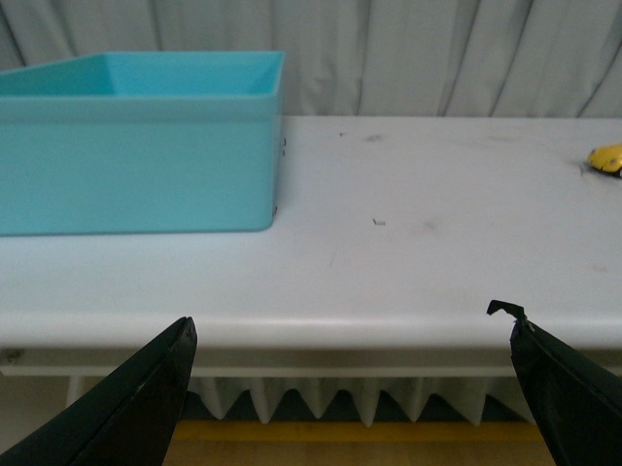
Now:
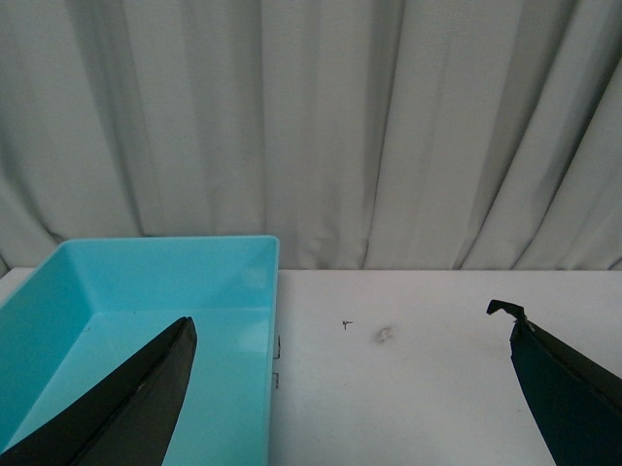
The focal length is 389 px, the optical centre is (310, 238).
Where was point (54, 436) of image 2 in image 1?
on the gripper
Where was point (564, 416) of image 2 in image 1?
on the gripper
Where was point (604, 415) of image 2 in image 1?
on the gripper
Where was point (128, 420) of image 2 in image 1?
on the gripper
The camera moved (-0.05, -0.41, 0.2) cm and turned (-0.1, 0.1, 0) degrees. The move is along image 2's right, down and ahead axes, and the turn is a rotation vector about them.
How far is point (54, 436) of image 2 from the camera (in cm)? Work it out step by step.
In image 1: it moves with the camera, so can't triangulate
Depth by eye ≈ 6.2 cm
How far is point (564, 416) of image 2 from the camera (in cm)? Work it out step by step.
In image 1: it moves with the camera, so can't triangulate
Depth by eye ≈ 8.1 cm
